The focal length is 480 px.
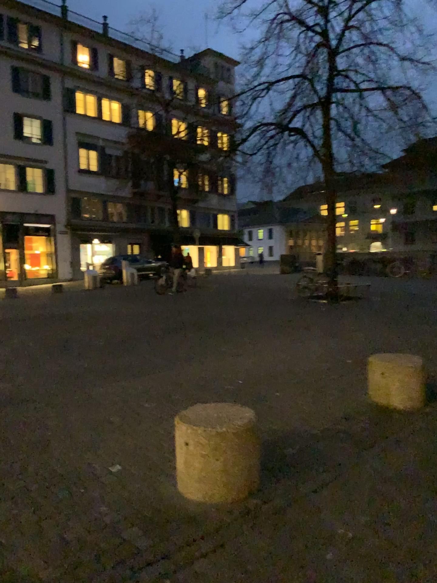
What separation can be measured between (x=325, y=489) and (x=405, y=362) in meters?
1.99

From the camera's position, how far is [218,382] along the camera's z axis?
16.0 feet

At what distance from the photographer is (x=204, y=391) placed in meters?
4.61

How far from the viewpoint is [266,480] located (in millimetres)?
2867

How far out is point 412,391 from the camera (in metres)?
4.28

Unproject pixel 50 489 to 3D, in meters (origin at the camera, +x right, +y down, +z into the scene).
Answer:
(-0.96, 1.17, 2.77)

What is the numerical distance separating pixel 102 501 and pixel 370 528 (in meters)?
1.40

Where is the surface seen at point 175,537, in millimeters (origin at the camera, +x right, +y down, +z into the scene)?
(-200, 1190, 2279)

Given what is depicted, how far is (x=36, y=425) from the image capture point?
12.5 ft

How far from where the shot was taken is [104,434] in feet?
11.8

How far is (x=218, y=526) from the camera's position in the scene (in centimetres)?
238

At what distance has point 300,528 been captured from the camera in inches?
92.7

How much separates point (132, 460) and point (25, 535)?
922 millimetres

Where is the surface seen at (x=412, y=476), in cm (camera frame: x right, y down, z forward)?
(118, 116, 293)

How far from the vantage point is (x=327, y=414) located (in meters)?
4.02
